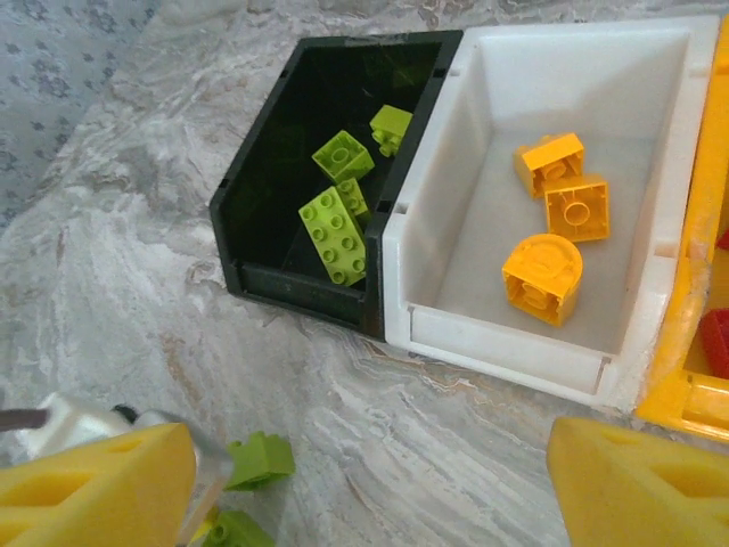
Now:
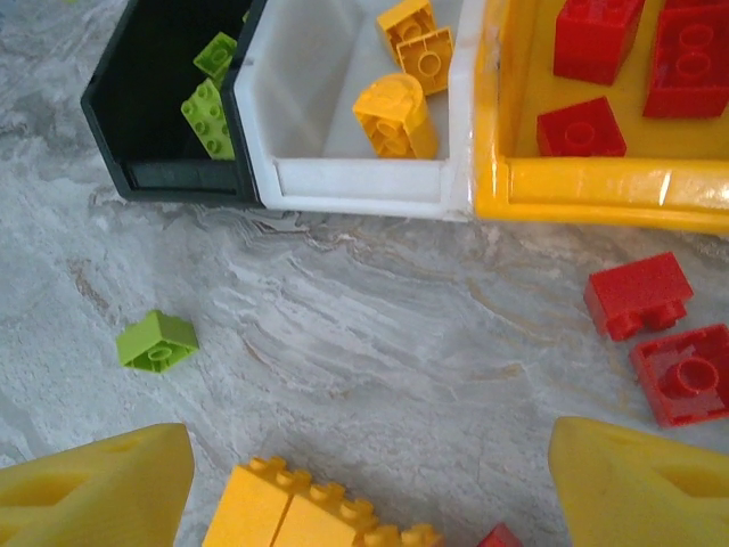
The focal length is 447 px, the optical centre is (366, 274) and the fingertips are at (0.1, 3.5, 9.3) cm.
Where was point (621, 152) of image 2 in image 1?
out of view
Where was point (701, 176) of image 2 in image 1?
out of view
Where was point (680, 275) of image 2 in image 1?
out of view
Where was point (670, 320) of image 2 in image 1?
out of view
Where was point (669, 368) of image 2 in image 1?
out of view
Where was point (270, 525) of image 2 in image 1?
out of view
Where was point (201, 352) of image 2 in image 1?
[297, 477]
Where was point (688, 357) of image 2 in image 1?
out of view
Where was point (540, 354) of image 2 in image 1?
out of view
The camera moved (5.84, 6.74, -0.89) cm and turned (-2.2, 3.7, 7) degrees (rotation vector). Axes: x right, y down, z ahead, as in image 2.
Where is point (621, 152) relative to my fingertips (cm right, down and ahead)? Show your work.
Same point in image 1: out of view, so can't triangulate
Estimated depth ≈ 19.8 cm
Right of the camera ≈ 11.5 cm
Down from the camera ≈ -5.5 cm
Offset = (right, down, depth) - fingertips = (11.5, -5.5, 19.8) - (0.1, 3.5, 9.3) = (11.4, -9.0, 10.5) cm
If I closed now, would that point be between the fingertips? no
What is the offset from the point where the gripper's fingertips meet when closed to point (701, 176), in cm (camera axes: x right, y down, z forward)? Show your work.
Same point in image 1: out of view, so can't triangulate
Estimated depth ≈ 16.7 cm
Right of the camera ≈ 12.7 cm
Down from the camera ≈ -3.7 cm
Offset = (right, down, depth) - fingertips = (12.7, -3.7, 16.7) - (0.1, 3.5, 9.3) = (12.6, -7.2, 7.4) cm
If I closed now, would that point be between the fingertips? no
